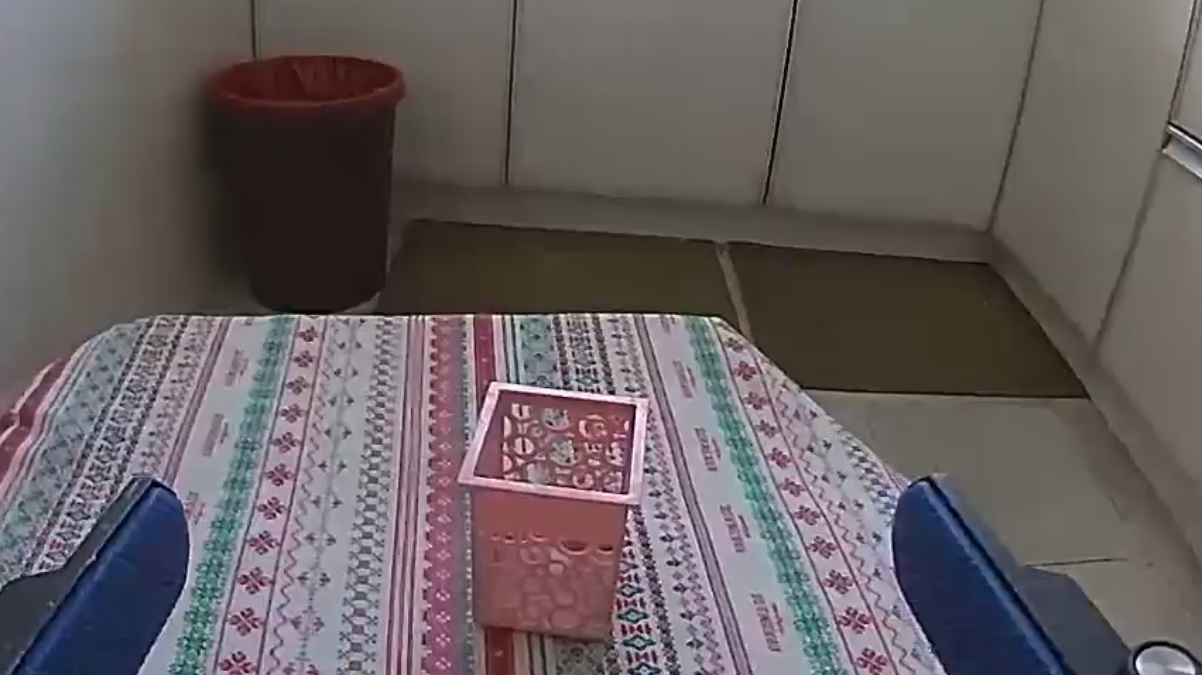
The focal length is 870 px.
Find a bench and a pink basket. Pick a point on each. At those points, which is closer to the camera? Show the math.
Bench: at (293, 455), depth ≈ 49.7 cm
Pink basket: at (554, 526), depth ≈ 35.8 cm
Compare the depths: 35.8 < 49.7
Closer to the camera: pink basket
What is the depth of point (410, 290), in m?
1.198
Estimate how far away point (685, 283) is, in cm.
126.6
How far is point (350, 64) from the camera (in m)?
1.190
